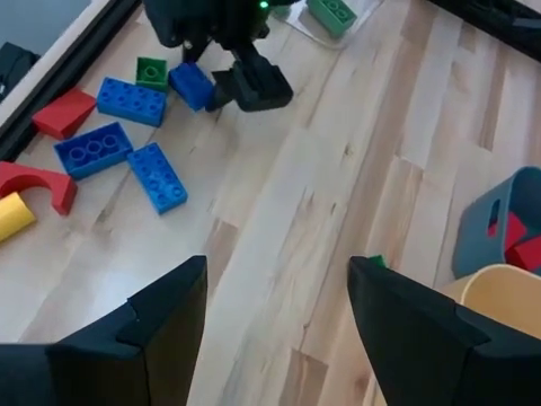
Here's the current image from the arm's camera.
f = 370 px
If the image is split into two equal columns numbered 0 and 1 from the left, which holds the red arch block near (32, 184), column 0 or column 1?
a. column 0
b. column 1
a.
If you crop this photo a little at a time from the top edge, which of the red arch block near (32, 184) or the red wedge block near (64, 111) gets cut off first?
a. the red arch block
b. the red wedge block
b.
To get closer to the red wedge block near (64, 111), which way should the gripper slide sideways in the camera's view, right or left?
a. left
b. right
a.
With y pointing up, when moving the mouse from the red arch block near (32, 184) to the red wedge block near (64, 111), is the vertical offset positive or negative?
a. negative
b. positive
b.
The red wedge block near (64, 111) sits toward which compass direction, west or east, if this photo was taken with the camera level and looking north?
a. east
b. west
b.
